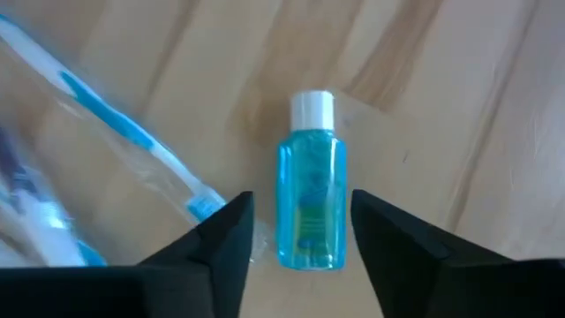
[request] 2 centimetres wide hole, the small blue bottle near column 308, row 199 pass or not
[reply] no
